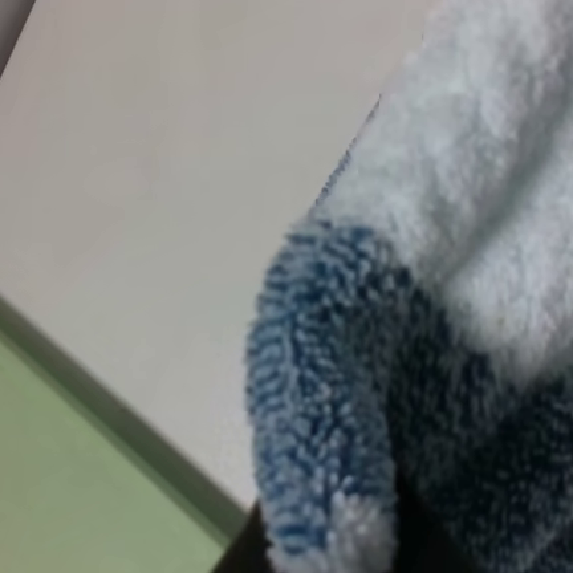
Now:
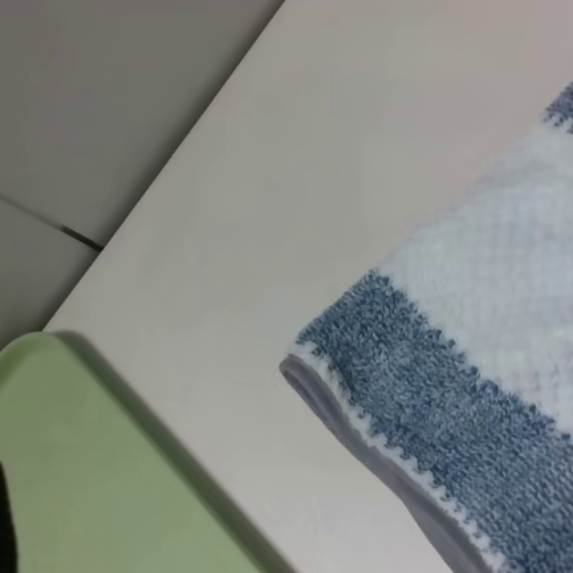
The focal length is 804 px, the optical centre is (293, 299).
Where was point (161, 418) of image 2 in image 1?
[73, 360]
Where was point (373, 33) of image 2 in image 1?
out of view
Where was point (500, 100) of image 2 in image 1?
out of view
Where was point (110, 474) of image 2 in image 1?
[21, 441]
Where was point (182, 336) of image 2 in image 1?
[84, 245]
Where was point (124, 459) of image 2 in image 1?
[35, 420]
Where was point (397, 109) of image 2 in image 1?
out of view
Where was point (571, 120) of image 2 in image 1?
out of view
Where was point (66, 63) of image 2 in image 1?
out of view
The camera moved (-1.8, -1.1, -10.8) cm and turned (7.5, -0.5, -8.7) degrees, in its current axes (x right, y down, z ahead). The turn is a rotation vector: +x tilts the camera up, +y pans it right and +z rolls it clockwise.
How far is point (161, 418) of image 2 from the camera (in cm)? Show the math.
Match in image 1: (73, 360)
Lens distortion: small
With the camera's turn undone = (73, 360) rotated by (-7.5, 0.5, 8.7) degrees = (62, 433)
Parallax in x = 62 - 161 = -99 px
Pixels from centre = 62 - 293 = -231 px
Depth = (focal length × move right - pixels from centre × move ahead) / parallax = (804 × (-1.8) - (-231) × (-10.8)) / (-99) = (-1447.2 - 2494.8) / (-99) = -3942 / (-99) = 39.8 cm
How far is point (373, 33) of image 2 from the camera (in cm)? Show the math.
Match in image 1: out of view, so can't triangulate
Depth by eye ≈ 40.2 cm
